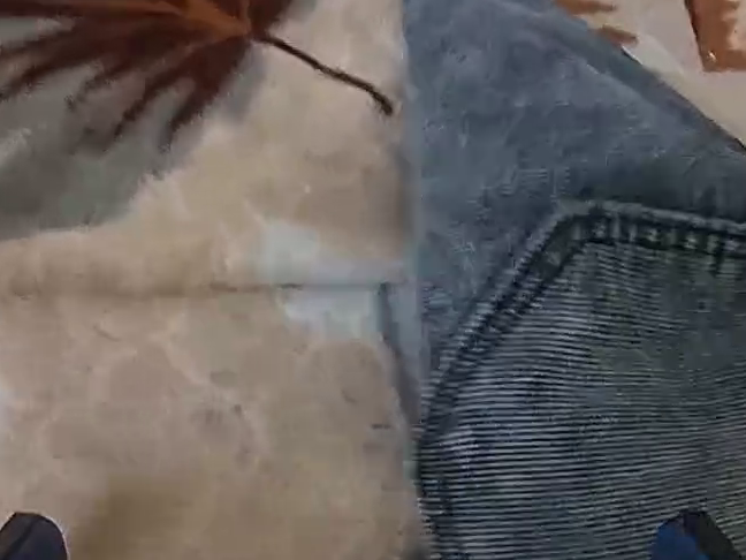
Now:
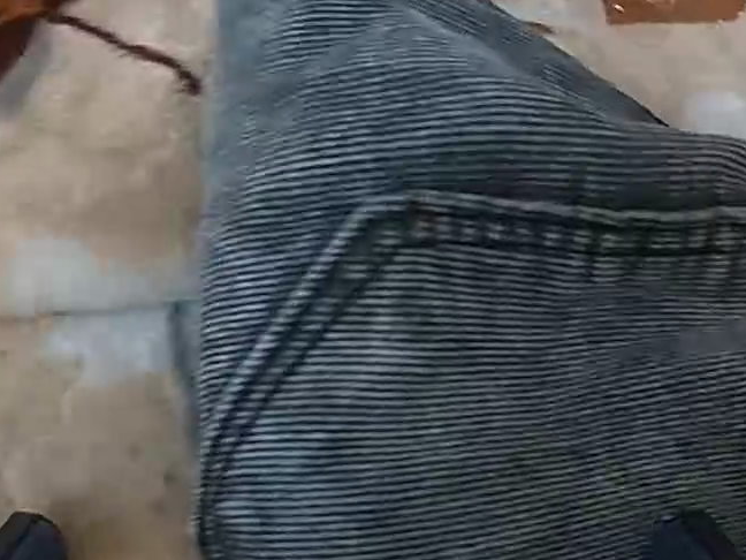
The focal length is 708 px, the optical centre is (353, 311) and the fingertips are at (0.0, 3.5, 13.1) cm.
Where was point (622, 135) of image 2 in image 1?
[740, 164]
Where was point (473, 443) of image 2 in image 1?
[637, 394]
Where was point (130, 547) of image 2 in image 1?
[349, 480]
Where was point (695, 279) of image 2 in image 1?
out of view
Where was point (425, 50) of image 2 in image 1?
[597, 90]
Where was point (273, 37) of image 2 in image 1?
[479, 74]
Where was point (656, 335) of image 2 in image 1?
out of view
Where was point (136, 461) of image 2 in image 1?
[353, 410]
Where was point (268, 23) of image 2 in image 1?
[473, 62]
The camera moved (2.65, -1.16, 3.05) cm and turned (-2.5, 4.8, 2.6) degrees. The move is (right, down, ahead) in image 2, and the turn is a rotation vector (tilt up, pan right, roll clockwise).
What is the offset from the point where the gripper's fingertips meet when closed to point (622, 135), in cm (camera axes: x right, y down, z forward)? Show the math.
Same point in image 1: (740, 164)
Lens distortion: too large to triangulate
Depth by eye ≈ 11.1 cm
Right of the camera ≈ 4.5 cm
Down from the camera ≈ -3.0 cm
From the fingertips = (right, down, depth) - fingertips = (4.5, -3.0, 11.1) - (0.0, 3.5, 13.1) = (4.5, -6.5, -2.0) cm
Between the fingers? no
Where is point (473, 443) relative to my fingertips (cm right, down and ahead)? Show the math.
Same point in image 1: (637, 394)
Lens distortion: too large to triangulate
Depth by eye ≈ 10.2 cm
Right of the camera = (x - centre x) · depth / focal length = (473 - 353) · 10.2 / 708 = 1.7 cm
Down from the camera = (y - centre y) · depth / focal length = (443 - 311) · 10.2 / 708 = 1.9 cm
From the fingertips = (right, down, depth) - fingertips = (1.7, 1.9, 10.2) - (0.0, 3.5, 13.1) = (1.7, -1.6, -2.9) cm
Between the fingers? no
